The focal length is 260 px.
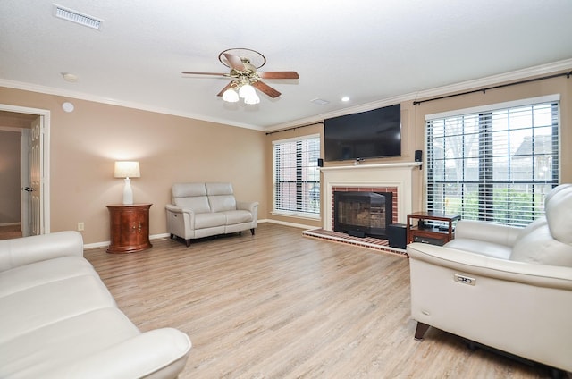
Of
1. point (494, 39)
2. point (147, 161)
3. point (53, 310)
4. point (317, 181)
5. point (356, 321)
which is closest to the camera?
point (53, 310)

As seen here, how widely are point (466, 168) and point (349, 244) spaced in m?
2.10

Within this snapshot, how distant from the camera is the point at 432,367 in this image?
1519mm

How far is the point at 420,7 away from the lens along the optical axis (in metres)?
2.09

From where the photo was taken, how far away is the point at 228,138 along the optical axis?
600cm

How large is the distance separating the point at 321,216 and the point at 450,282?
397cm

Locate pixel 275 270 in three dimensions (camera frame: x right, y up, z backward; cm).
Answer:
(-13, -100, -316)

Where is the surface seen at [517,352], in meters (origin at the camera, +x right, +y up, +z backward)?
(1.28, -0.91, -1.43)

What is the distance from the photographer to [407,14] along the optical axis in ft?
7.14

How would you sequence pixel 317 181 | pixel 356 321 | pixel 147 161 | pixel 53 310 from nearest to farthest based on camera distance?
pixel 53 310, pixel 356 321, pixel 147 161, pixel 317 181

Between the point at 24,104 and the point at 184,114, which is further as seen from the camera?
the point at 184,114

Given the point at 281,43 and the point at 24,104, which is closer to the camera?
the point at 281,43

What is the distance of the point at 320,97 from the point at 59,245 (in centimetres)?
389

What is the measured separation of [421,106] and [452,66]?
0.99 m

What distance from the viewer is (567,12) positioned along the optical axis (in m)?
2.16

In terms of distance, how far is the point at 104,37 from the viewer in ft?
8.16

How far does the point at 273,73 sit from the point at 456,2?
1.62 metres

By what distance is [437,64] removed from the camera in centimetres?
314

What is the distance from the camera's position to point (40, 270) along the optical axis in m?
1.67

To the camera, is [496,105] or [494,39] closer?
[494,39]

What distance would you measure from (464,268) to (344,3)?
2.10m

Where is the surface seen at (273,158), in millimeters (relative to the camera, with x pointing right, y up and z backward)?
(-337, 801, -6664)

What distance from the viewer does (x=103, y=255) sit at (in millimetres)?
3832
